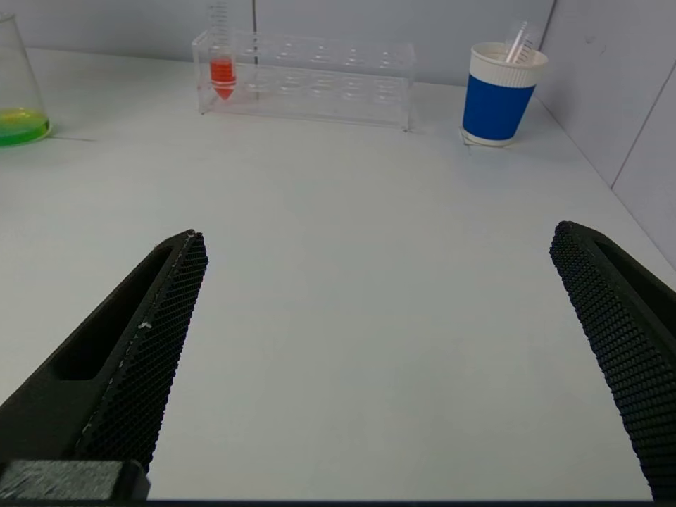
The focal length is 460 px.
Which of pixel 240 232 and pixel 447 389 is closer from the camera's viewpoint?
pixel 447 389

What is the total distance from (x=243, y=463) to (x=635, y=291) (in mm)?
180

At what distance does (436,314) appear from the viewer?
296 millimetres

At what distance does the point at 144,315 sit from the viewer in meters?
0.10

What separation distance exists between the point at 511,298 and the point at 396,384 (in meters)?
0.11

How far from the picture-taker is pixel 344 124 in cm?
51.9

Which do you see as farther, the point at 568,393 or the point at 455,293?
the point at 455,293

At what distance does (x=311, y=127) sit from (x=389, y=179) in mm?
129

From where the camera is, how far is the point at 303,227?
14.18 inches

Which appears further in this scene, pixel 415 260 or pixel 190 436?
pixel 415 260

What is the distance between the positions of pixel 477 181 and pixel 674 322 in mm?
369

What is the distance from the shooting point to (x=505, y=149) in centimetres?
49.9

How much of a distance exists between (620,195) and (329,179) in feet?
0.91

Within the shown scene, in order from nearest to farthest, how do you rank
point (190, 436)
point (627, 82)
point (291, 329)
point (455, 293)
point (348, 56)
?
point (190, 436) → point (291, 329) → point (455, 293) → point (627, 82) → point (348, 56)

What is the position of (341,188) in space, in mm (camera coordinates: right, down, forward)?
(4, -58, 410)

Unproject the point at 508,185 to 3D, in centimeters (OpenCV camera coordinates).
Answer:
(16.3, -6.5, 43.7)

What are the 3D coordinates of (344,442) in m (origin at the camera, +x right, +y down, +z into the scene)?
(0.003, 0.092, 0.222)

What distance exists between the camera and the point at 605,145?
46.3 cm

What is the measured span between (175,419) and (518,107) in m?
0.43

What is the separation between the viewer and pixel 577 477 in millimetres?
215

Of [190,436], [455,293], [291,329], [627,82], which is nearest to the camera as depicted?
[190,436]

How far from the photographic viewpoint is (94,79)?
0.58m

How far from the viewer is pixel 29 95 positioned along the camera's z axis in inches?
16.95
